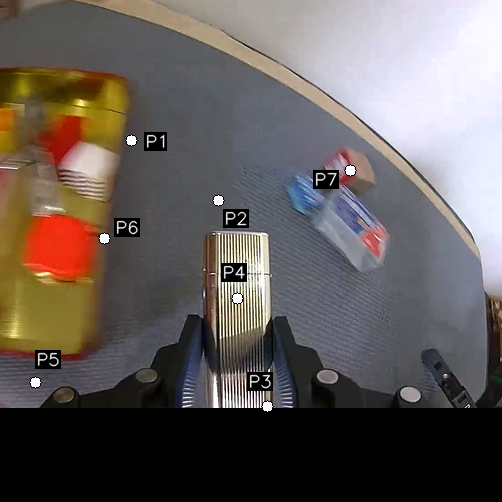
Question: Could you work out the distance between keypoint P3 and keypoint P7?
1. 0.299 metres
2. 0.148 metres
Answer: 1. 0.299 metres

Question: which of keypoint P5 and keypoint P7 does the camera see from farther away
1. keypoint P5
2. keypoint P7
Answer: 2. keypoint P7

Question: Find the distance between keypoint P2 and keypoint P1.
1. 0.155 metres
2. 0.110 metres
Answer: 2. 0.110 metres

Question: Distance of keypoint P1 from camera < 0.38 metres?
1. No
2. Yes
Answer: 2. Yes

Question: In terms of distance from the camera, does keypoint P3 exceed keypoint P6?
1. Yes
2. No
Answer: 2. No

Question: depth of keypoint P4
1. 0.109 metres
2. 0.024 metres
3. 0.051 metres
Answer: 1. 0.109 metres

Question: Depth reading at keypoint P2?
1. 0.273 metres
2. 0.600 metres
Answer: 1. 0.273 metres

